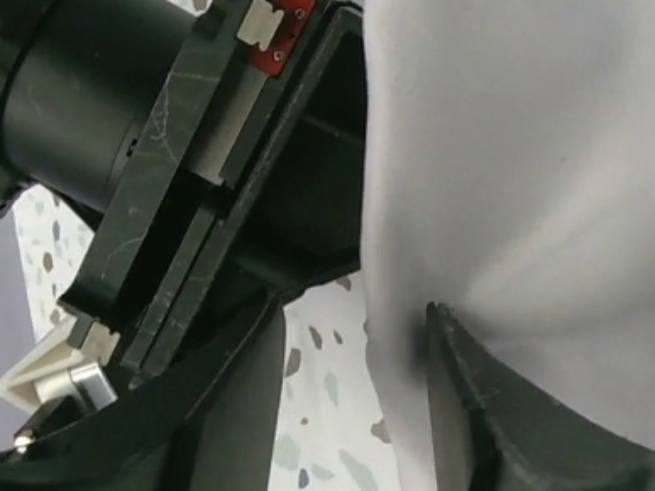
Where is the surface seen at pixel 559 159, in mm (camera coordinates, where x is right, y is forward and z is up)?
(56, 155, 21)

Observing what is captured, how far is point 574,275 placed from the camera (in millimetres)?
157

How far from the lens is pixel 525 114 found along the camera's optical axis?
0.15m

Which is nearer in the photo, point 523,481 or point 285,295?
point 523,481

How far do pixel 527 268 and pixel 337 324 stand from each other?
122 millimetres

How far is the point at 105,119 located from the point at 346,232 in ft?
0.20

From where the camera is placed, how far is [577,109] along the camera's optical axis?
6.00 inches

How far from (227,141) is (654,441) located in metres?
0.13

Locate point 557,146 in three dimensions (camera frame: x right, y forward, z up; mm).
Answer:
(56, 155, 24)

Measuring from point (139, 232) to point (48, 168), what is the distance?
0.03 metres

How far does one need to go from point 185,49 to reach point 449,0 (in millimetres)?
57

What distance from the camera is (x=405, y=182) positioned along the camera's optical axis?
0.480 ft

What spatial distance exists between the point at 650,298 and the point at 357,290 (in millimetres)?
124

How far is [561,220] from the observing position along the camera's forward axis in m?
0.16

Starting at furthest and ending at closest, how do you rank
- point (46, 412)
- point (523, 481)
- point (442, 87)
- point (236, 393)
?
1. point (46, 412)
2. point (442, 87)
3. point (236, 393)
4. point (523, 481)

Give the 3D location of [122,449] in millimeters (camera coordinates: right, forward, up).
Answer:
(-22, 74, -22)

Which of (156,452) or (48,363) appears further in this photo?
(48,363)

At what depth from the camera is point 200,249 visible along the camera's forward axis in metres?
0.15

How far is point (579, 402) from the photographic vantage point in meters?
0.17

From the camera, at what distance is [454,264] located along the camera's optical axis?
15.6cm

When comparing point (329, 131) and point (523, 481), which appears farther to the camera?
point (329, 131)

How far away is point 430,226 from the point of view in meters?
0.15

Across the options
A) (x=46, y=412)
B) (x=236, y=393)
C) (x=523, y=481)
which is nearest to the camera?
(x=523, y=481)
